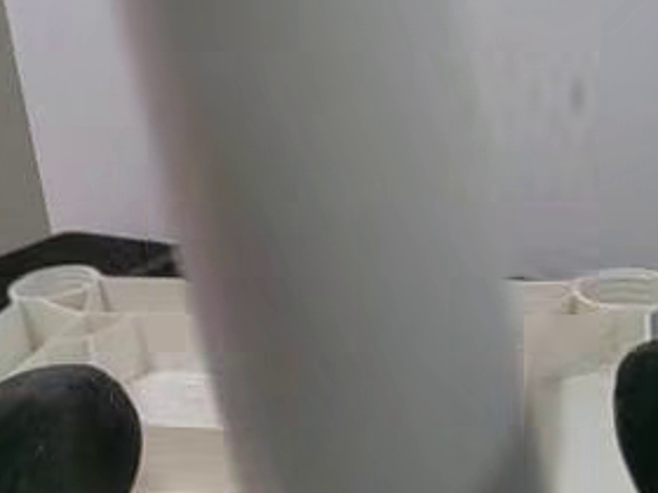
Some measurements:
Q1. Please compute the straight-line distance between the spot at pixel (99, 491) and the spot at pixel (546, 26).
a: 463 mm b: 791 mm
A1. a

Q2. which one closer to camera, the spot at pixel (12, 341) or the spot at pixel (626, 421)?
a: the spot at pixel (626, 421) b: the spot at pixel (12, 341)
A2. a

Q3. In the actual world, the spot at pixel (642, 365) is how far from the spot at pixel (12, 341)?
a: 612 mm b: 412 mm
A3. b

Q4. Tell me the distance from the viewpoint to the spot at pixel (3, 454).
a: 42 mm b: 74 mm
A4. b

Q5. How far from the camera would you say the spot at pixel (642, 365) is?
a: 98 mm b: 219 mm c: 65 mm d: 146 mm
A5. a

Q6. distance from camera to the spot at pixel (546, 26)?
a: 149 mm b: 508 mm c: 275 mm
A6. b

